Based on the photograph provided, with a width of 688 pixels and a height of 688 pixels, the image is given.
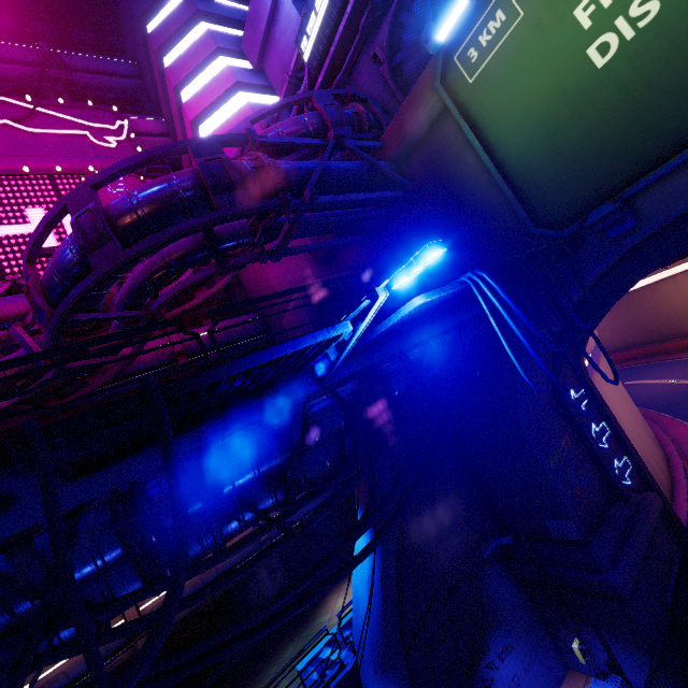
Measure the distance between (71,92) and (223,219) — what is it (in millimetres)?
22127

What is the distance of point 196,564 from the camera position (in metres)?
5.65

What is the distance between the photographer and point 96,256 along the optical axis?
7.36m

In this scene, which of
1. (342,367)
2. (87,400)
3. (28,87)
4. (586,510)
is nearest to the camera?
(342,367)

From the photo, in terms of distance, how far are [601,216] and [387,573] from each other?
34.4 ft

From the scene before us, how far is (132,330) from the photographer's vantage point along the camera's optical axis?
4.89 metres

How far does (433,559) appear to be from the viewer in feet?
36.4

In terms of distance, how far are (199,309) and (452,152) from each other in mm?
14838

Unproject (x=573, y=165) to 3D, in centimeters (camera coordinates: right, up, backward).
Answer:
(492, 384, -737)

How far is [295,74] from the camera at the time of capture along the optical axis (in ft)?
51.2

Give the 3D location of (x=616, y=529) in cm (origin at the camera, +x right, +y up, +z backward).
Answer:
(862, -586, -1088)

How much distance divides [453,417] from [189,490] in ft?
22.4

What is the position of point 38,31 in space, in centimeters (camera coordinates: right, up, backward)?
(-2294, 2342, -2580)

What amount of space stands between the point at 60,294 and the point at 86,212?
2276mm

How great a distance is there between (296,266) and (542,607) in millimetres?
16720

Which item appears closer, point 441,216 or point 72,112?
point 441,216

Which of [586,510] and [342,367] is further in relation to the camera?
[586,510]

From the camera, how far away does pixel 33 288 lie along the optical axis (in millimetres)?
8414

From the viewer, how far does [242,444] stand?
19.6 ft

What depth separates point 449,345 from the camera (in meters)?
8.69

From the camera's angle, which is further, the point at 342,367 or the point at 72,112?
the point at 72,112

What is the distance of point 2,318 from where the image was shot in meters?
12.2

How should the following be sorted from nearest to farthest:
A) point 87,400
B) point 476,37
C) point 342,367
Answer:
point 342,367 < point 476,37 < point 87,400
